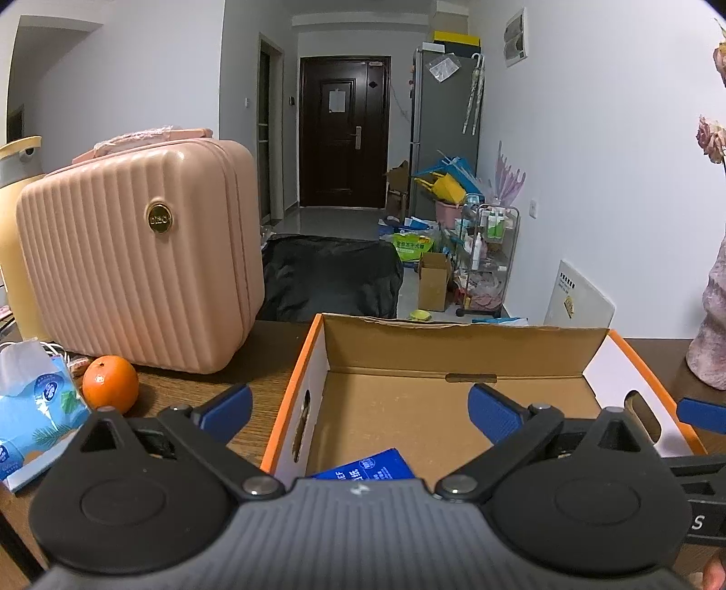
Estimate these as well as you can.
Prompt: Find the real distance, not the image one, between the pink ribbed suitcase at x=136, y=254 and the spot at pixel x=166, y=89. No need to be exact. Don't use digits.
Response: two hundred sixty-eight centimetres

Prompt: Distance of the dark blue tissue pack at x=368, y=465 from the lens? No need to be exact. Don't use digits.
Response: twenty-two centimetres

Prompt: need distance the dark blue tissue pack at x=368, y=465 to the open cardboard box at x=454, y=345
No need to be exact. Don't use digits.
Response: sixteen centimetres

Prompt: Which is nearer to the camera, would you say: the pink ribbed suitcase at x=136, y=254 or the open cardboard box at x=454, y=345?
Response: the pink ribbed suitcase

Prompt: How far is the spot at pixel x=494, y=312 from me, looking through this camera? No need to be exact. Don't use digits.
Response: one hundred ninety-six centimetres

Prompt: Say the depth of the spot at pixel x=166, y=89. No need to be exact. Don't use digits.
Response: one hundred ninety-three centimetres

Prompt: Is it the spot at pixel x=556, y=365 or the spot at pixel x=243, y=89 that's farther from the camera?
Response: the spot at pixel x=243, y=89

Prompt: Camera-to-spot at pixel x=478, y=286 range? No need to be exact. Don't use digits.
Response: one hundred ninety-six centimetres

